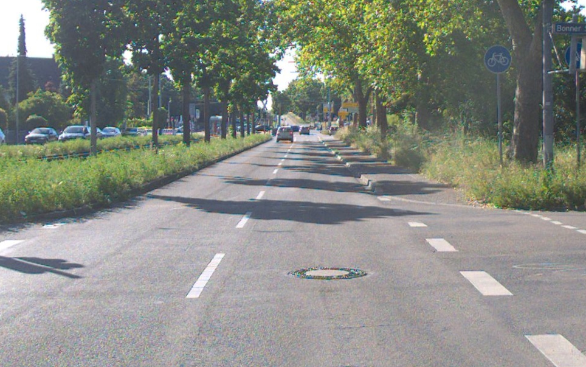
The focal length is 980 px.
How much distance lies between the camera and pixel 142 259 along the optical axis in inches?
430

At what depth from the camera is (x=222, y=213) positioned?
1723cm

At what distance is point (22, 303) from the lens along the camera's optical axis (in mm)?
8472

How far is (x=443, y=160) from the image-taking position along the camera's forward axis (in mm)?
26982

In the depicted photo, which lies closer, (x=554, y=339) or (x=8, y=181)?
(x=554, y=339)

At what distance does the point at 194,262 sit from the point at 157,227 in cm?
390

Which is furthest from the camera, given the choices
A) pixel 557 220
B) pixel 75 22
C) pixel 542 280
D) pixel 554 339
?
pixel 75 22

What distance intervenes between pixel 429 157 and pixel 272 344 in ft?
76.2

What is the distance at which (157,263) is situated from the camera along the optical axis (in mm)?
10826

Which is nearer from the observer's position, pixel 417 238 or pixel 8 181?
pixel 417 238

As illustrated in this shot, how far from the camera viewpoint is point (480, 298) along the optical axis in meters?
8.40

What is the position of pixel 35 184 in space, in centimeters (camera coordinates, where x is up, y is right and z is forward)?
(-1, -423, 1633)

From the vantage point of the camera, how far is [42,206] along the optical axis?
16011 millimetres

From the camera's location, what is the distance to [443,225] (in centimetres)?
1454

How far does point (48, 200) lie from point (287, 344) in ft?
33.5

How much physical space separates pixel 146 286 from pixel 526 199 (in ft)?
34.5

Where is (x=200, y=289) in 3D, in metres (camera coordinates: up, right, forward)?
(-0.91, -0.84, 9.03)

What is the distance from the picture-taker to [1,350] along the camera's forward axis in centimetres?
659

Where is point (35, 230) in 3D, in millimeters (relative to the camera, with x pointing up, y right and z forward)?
(-632, -3692, 14296)

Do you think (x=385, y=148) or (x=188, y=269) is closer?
(x=188, y=269)

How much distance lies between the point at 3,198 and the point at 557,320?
10200 mm

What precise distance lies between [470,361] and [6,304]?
409 cm

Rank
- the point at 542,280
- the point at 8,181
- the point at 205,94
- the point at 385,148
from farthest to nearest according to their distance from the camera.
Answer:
the point at 205,94 → the point at 385,148 → the point at 8,181 → the point at 542,280
